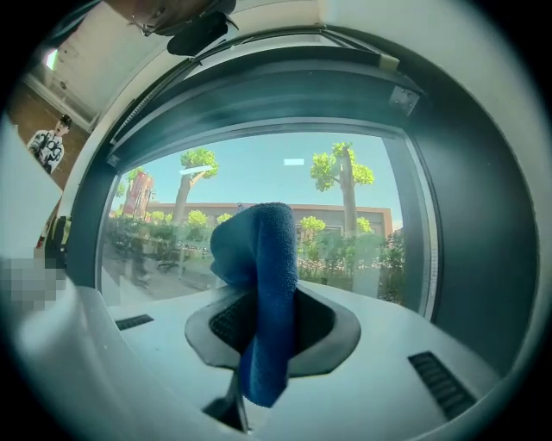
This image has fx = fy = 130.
For this image, is the camera closer to the spot at (284, 152) or not, when compared with the spot at (252, 324)? (yes/no)
No.
For this image, is the camera closer to the spot at (236, 192) or not, when compared with the spot at (324, 235)? (yes/no)
No.
For this image, is the camera closer to the spot at (279, 148) or not, when compared with the spot at (235, 260)? (yes/no)
No.
how far apart the spot at (235, 260) and the spot at (252, 324)
No need to be exact. Reply in plain English.
Straight line: 5 cm.
Please determine how far apart the spot at (340, 163) and the spot at (284, 152) are. No need to be exact. Reply in plain English.
Just about 10 cm.
